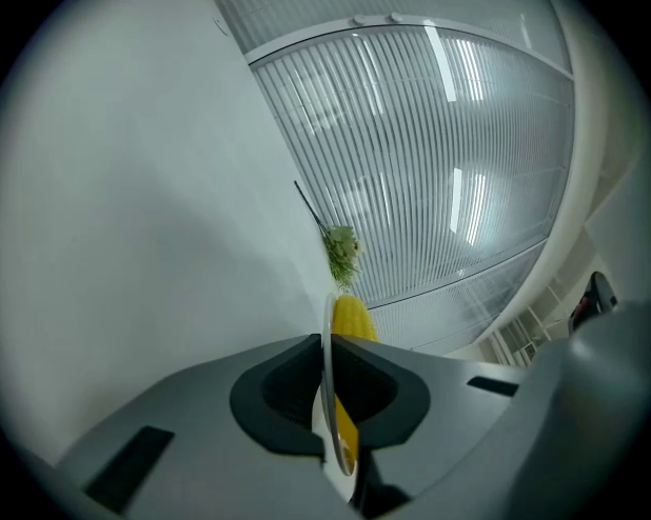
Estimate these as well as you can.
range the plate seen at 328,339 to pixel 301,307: 7.3 centimeters
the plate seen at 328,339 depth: 9.8 centimeters
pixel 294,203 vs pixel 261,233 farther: pixel 294,203
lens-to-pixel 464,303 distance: 91.7 centimeters
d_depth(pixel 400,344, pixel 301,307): 107.9 centimeters
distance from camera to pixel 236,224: 10.0 centimeters
